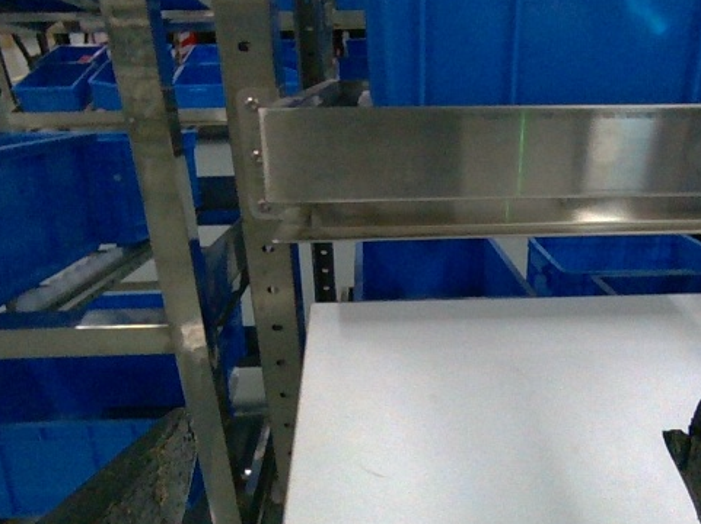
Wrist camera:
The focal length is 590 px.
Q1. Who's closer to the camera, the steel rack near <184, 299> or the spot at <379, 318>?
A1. spot at <379, 318>

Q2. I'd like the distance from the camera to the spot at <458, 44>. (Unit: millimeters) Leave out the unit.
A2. 422

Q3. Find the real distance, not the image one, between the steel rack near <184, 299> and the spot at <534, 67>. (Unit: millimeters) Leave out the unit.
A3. 409

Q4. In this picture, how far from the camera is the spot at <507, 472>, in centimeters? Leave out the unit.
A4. 35.8

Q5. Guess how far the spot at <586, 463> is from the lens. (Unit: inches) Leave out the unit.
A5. 14.2

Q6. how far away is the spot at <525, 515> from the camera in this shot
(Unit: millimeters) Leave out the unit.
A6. 327

